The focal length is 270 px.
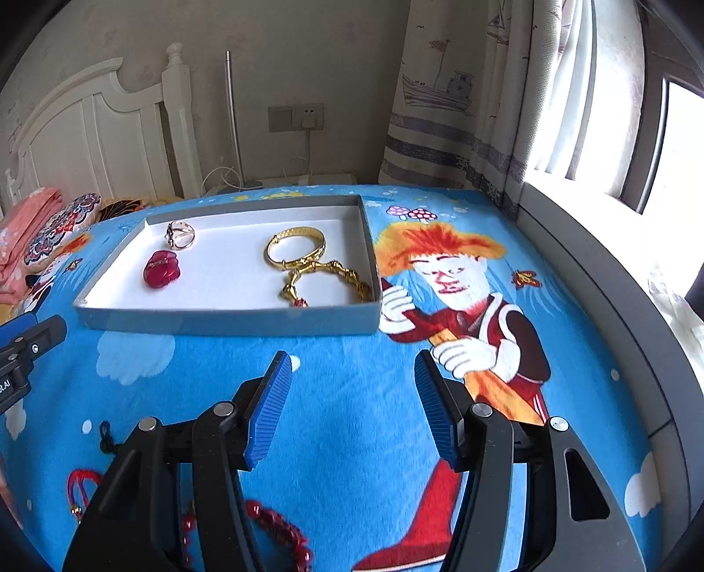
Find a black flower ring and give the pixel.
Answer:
(179,234)

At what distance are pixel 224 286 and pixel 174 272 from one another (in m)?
0.058

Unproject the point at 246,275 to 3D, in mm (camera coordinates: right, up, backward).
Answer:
(-96, 14, -231)

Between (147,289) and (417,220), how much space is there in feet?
1.030

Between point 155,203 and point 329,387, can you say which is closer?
point 329,387

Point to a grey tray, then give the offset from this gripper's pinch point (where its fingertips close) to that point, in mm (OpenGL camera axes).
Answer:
(229, 324), offset (-86, 14, -42)

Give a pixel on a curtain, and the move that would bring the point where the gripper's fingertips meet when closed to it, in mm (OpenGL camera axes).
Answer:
[484, 97], offset (232, 381, -220)

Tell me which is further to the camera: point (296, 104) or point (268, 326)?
point (296, 104)

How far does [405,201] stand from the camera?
355 millimetres

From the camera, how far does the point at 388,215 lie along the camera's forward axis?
31.6cm

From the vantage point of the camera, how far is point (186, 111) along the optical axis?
23.18 inches

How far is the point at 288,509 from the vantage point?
4.04 inches

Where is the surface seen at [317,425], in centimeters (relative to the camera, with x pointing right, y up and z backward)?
(-2.1, -7.7, -14.0)

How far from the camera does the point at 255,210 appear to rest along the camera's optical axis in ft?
0.951

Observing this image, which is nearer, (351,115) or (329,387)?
(329,387)

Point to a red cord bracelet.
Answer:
(77, 483)

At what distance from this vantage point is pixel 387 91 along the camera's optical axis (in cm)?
66.8

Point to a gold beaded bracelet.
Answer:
[328,282]

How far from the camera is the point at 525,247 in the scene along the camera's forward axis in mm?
285

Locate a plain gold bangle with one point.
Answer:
(296, 252)

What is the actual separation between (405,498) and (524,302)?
19.4cm

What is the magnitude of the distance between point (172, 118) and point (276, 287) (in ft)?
2.675

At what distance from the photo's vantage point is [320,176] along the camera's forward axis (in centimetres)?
81.6
